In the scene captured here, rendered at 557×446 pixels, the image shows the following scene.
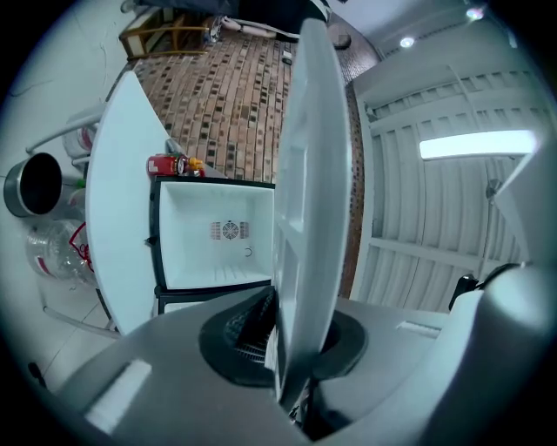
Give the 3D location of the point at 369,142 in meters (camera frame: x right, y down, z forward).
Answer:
(1.204, -1.052, 1.360)

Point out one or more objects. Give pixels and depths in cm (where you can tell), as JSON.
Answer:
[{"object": "fridge", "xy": [218, 231], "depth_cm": 61.7}, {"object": "shelf", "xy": [306, 201]}]

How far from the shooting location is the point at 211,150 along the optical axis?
2.224 feet

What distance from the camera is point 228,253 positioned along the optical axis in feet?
2.11

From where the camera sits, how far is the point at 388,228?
1.46 meters

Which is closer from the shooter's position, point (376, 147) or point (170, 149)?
point (170, 149)

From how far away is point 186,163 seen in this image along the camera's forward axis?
0.40 metres

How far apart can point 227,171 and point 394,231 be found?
198.9 centimetres

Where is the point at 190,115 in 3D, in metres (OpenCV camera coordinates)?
(-0.543, -0.662, 0.583)

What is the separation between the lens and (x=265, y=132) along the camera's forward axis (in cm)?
80.5

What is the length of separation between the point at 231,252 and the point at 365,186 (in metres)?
1.55

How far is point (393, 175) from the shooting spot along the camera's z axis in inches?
53.07

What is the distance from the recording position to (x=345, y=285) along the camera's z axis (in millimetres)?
1363

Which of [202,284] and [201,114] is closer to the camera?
[202,284]

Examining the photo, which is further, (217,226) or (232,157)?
(232,157)

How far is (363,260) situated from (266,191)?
1.62 m

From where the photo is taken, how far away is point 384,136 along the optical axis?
1.38 m

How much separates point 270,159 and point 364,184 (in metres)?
1.16
